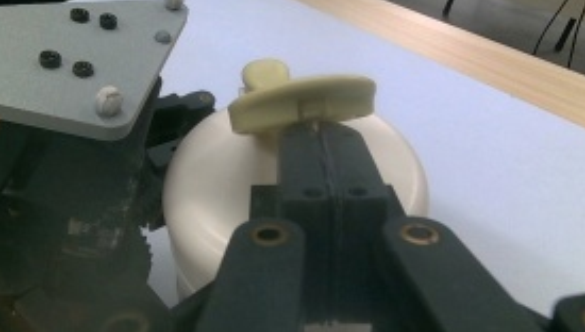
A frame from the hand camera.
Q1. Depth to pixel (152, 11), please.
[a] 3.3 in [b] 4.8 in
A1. b

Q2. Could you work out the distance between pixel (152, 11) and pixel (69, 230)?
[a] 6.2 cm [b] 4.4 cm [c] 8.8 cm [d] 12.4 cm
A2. a

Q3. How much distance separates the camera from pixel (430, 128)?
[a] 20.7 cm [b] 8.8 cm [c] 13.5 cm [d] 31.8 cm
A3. d

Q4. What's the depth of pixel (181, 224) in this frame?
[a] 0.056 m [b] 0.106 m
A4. b

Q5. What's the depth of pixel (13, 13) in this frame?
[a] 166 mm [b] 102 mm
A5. b

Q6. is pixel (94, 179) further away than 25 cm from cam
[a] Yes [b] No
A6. b

